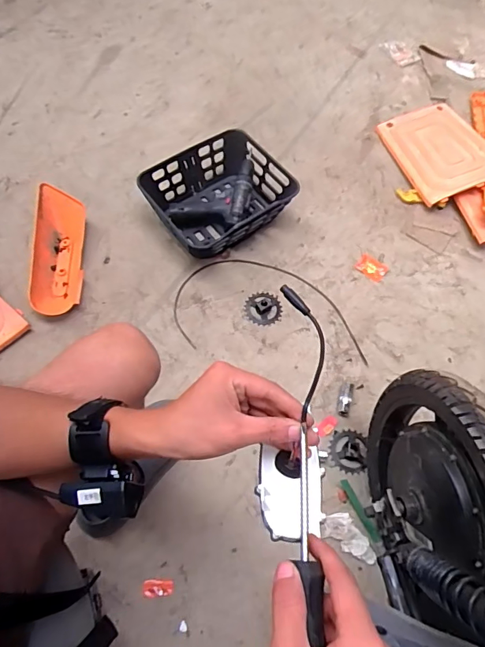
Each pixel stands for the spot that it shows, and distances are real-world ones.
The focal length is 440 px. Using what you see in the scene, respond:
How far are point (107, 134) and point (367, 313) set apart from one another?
88.6 cm

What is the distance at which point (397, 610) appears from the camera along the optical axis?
54.9cm

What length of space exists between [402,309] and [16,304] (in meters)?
0.889

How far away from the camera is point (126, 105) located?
1.319 m

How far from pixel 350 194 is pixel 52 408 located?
3.386 feet

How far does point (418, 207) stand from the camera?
1.197m

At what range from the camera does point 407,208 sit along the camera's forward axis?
1193 mm

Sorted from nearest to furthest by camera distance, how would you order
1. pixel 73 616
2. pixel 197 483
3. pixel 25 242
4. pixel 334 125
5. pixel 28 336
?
1. pixel 73 616
2. pixel 197 483
3. pixel 28 336
4. pixel 25 242
5. pixel 334 125

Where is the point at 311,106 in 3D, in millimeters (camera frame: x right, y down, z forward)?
(214, -673, 1365)

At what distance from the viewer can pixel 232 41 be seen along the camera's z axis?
4.860 feet

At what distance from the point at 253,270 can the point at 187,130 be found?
52.0 cm

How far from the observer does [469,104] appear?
4.596 feet

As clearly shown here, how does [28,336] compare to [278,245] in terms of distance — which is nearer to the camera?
[28,336]

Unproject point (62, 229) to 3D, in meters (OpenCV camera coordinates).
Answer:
(-0.436, -0.229, 1.068)

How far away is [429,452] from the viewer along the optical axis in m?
0.631

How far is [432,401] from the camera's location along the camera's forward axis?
624 mm

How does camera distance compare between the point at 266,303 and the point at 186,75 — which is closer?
the point at 266,303

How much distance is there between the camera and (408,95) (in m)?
1.402

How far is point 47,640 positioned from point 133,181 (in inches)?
39.11

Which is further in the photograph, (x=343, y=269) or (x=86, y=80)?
(x=86, y=80)

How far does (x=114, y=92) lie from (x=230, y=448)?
1.313 meters

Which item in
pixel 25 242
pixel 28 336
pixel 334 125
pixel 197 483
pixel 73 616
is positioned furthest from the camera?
pixel 334 125

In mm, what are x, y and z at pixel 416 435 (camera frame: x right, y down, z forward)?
(265, 171, 671)
